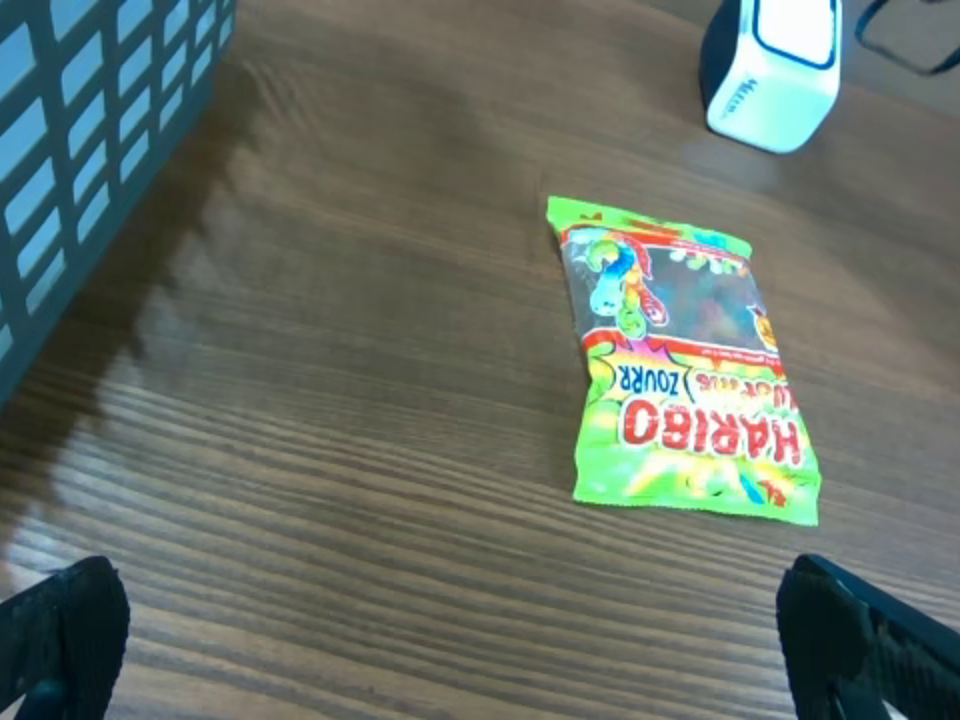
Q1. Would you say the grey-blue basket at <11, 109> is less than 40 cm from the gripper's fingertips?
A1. yes

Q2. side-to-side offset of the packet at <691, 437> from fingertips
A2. right by 11.3 cm

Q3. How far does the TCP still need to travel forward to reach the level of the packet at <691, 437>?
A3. 19.8 cm

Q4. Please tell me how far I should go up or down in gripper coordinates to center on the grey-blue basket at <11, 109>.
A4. up by 5.7 cm

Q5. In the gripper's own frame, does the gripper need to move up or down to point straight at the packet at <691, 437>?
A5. down

